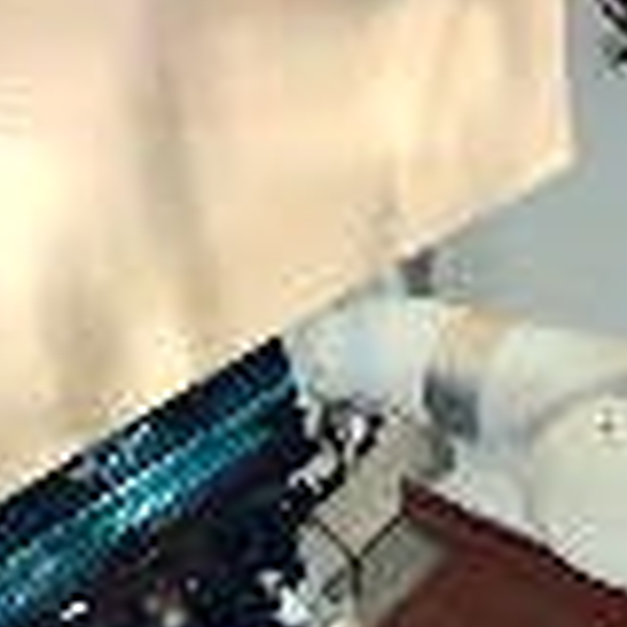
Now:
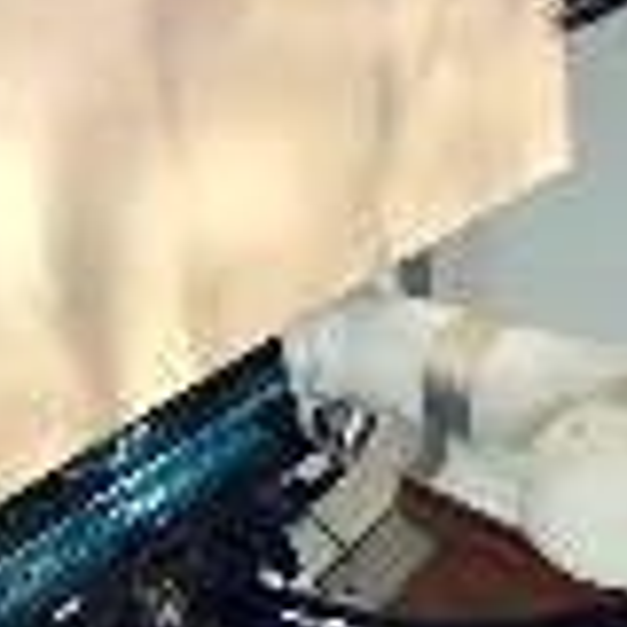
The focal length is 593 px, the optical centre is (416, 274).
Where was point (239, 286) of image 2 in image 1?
[241, 288]
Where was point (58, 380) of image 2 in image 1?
[59, 383]
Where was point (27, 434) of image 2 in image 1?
[28, 437]
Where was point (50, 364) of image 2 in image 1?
[51, 367]
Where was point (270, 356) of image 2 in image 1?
[273, 356]
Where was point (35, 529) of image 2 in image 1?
[37, 530]
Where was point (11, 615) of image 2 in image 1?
[13, 618]
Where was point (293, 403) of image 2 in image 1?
[298, 404]
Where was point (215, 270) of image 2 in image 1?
[217, 272]
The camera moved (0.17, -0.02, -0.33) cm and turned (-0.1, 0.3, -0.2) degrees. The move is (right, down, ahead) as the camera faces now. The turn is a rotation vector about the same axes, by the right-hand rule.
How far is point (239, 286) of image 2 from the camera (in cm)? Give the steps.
Match in image 1: (241, 288)
Lens distortion: small
Without the rotation = (241, 288) rotated by (0.1, -0.3, 0.2) degrees = (238, 286)
Parallax in x = 238 − 239 = -1 px, too small to triangulate
Depth ≈ 36.9 cm
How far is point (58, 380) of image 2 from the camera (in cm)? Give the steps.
Match in image 1: (59, 383)
Lens distortion: too large to triangulate
Depth ≈ 28.3 cm
